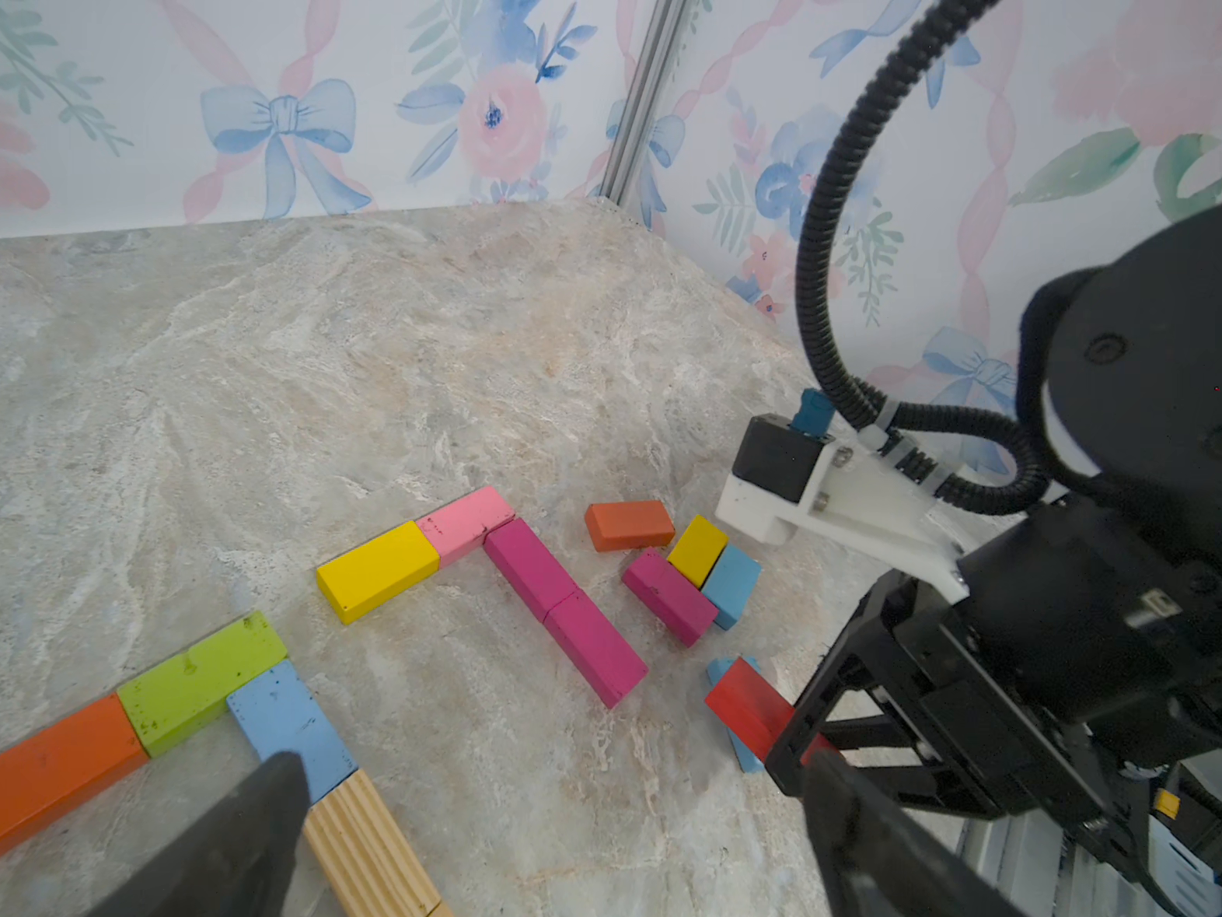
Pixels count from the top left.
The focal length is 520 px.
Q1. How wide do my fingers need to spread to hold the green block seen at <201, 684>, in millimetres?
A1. 31 millimetres

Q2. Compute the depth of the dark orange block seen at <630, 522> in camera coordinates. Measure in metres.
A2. 0.36 metres

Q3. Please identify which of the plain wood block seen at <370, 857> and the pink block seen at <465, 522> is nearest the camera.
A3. the plain wood block

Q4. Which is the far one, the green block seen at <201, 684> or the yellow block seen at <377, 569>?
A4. the yellow block

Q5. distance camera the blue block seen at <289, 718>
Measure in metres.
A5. 0.23 metres

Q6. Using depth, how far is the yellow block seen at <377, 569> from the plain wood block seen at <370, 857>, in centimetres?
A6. 12 centimetres

